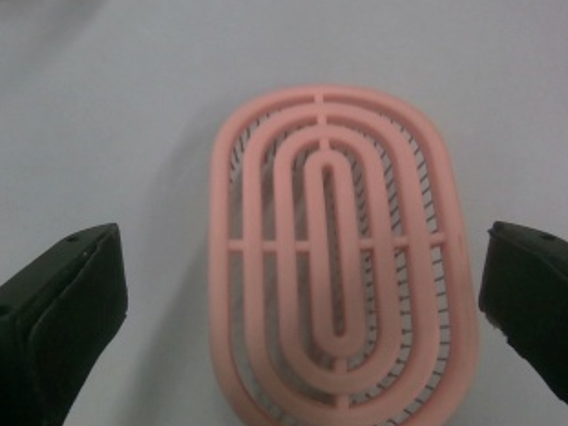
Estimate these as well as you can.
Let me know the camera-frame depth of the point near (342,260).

11.7 centimetres

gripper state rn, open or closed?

Open

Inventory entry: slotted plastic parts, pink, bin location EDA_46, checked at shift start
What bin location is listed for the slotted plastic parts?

The listed bin location is EDA_46.

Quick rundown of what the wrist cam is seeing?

A pink, rounded oblong plastic item with a pattern of concentric slots sits on a plain pale grey surface. Dark gripper fingers show at the left and right edges, one on either side of it. The image is slightly blurry.

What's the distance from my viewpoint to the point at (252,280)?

11.1 centimetres

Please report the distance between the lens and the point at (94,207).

14.5 centimetres

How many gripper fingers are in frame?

Two gripper fingers are in frame.

